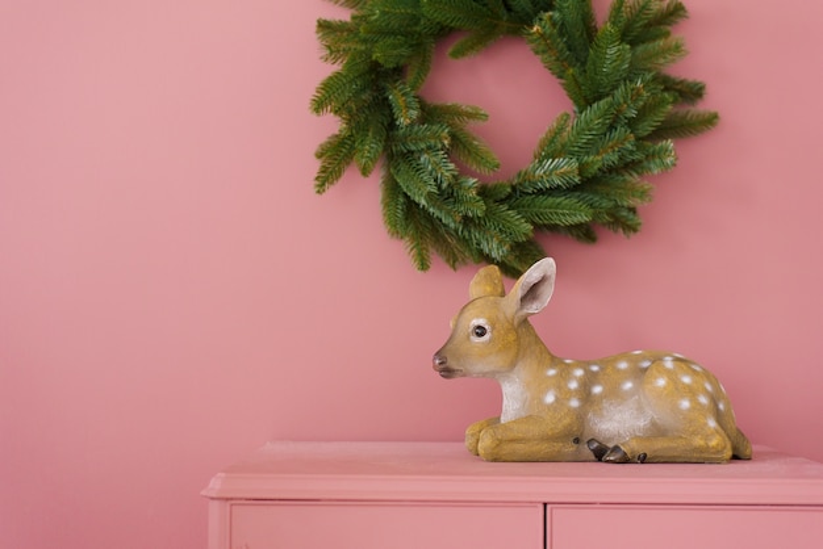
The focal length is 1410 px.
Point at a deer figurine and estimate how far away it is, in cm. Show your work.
Pixel: (580, 389)
Edges: (448, 339), (751, 455)
Size in the image = √((751 - 448)² + (455 - 339)²) = 324 px
Actual size ≈ 36.0 cm
Depth = focal length × actual size / size in the image = 1410 × 36.0 / 324 = 156.7 cm
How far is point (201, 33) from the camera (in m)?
1.862
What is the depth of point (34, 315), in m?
1.826
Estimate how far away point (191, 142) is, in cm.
185.0
